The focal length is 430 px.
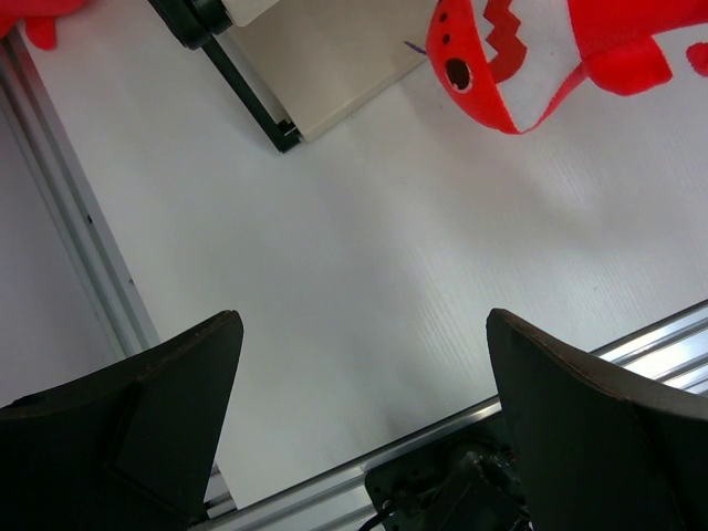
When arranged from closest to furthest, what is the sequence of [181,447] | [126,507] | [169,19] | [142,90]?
[126,507] → [181,447] → [169,19] → [142,90]

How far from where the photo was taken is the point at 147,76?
1.410 ft

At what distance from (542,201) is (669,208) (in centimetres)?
11.8

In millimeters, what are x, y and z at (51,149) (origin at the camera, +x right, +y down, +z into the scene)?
(-321, -121, 445)

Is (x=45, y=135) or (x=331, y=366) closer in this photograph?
(x=331, y=366)

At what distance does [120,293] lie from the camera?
1.455ft

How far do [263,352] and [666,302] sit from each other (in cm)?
38.6

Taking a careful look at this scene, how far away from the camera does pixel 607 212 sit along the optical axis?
0.404 metres

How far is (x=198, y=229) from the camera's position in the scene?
0.427 m

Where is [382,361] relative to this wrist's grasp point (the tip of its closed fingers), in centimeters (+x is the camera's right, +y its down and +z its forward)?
(2.1, 7.2, 26.7)

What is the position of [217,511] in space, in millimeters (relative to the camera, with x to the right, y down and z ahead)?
(-147, 253, 441)

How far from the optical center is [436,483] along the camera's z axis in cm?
40.8

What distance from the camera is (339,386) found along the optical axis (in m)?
0.419

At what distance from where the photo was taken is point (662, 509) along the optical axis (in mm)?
65

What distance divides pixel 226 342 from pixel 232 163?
328mm

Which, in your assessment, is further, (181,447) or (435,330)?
(435,330)

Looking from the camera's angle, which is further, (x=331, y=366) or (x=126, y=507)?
(x=331, y=366)

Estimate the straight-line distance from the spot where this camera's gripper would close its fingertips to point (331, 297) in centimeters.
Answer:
27.1

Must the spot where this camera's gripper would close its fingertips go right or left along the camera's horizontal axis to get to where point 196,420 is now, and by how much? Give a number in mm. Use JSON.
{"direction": "left", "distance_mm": 43}

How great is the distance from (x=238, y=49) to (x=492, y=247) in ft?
1.005

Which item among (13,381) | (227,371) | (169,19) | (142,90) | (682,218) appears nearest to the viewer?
(227,371)

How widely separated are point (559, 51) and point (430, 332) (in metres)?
0.258

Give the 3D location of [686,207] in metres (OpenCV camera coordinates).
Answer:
(0.306, -0.055, 0.400)

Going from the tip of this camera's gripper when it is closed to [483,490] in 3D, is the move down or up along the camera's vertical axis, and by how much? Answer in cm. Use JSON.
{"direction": "down", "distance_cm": 12.8}

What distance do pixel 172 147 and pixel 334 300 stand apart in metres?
0.222

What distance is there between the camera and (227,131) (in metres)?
0.425

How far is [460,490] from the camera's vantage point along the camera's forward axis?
0.962 ft
